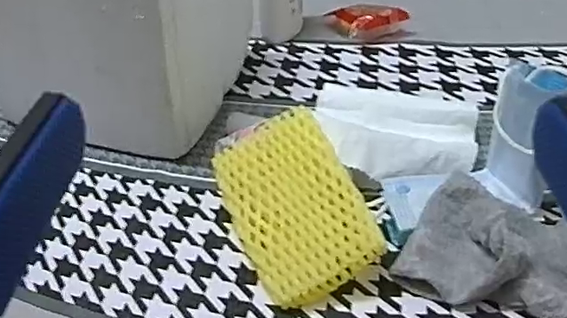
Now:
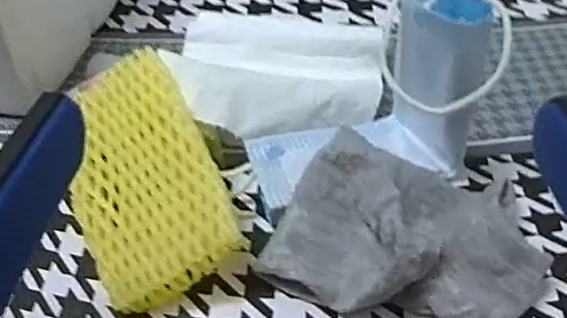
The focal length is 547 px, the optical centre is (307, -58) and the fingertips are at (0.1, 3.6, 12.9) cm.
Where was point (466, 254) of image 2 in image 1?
[546, 262]
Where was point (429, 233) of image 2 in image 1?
[522, 243]
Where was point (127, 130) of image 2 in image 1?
[284, 168]
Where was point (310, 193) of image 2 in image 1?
[432, 217]
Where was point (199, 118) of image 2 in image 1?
[343, 162]
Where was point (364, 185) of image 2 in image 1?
[474, 211]
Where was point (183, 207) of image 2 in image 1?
[336, 225]
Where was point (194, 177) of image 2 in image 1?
[344, 203]
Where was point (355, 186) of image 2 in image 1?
[466, 213]
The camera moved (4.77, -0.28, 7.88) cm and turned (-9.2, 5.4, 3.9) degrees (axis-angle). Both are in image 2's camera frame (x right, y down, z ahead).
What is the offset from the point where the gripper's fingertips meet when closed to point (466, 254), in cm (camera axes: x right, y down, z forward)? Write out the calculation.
Same point in image 1: (546, 262)
Lens distortion: too large to triangulate
Depth: about 16.7 cm
Right of the camera: about 5.7 cm
Down from the camera: about 11.2 cm
From the fingertips = (right, down, depth) - fingertips = (5.7, 11.2, 16.7) - (0.1, 3.6, 12.9) = (5.6, 7.6, 3.8) cm
If I closed now, would that point be between the fingertips? no
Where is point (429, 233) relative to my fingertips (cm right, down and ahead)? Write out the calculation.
Same point in image 1: (522, 243)
Lens distortion: too large to triangulate
Depth: about 17.4 cm
Right of the camera: about 4.4 cm
Down from the camera: about 10.5 cm
From the fingertips = (right, down, depth) - fingertips = (4.4, 10.5, 17.4) - (0.1, 3.6, 12.9) = (4.3, 6.9, 4.5) cm
If I closed now, would that point be between the fingertips? no
